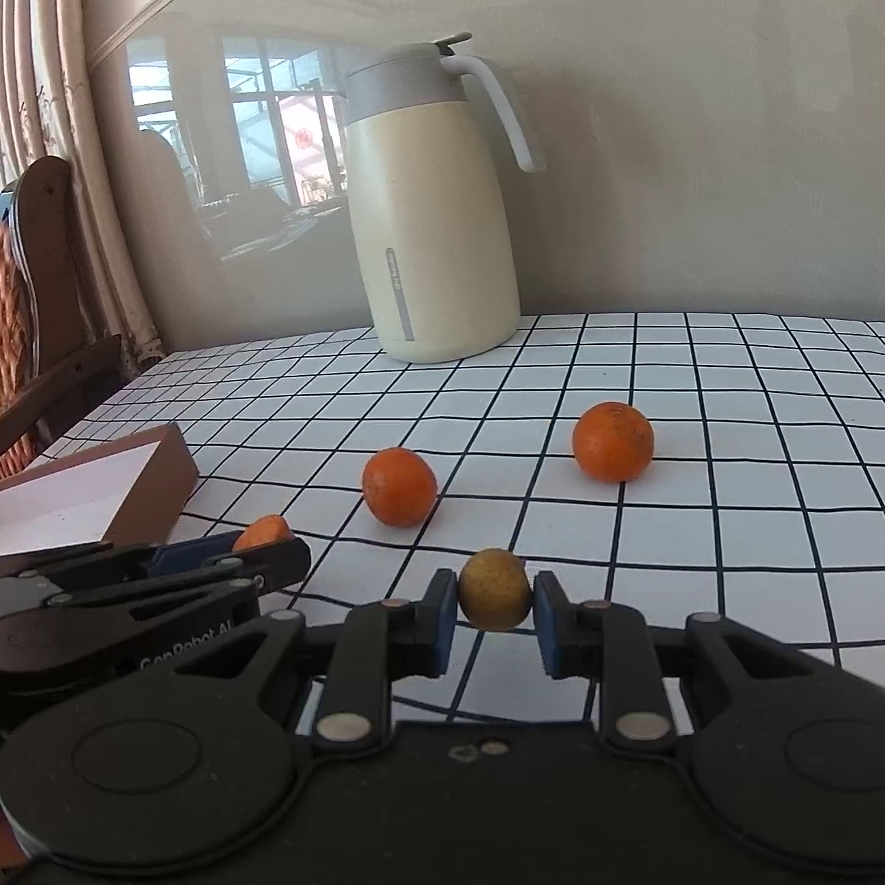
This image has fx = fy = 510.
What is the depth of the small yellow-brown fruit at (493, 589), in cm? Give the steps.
Actual size: about 2.3 cm
Opposite edges: (480, 551), (508, 630)
Apparent size = sqrt((508 - 480)^2 + (630 - 551)^2) = 84 px
Distance = focal length * actual size / apparent size = 510 * 2.3 / 84 = 14.0 cm
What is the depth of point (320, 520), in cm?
26.8
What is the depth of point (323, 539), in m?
0.256
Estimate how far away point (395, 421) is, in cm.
34.7
